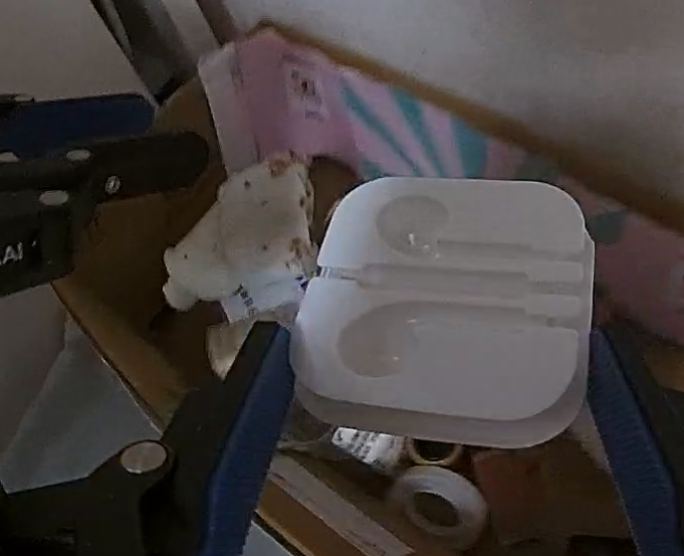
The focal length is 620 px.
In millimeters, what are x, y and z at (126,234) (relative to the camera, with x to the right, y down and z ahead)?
(-121, -20, 331)

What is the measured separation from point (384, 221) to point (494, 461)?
185mm

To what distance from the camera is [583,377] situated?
0.357 feet

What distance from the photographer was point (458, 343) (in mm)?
116

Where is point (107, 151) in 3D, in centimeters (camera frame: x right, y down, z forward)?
(-6.4, -3.2, 15.8)

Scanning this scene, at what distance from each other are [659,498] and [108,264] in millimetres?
308

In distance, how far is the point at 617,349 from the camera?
0.103 meters

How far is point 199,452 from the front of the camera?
0.286ft

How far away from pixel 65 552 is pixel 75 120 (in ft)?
0.455

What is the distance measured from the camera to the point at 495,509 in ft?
0.884

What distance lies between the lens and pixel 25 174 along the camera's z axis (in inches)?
5.76

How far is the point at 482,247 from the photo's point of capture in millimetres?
125

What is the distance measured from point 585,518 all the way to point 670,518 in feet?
0.719

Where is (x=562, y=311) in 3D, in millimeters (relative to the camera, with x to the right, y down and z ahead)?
(42, 7, 114)

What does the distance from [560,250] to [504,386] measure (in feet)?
0.104

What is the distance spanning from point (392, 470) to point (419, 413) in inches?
7.30

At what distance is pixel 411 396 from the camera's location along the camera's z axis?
11.2cm

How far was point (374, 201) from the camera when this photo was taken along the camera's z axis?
0.445 feet
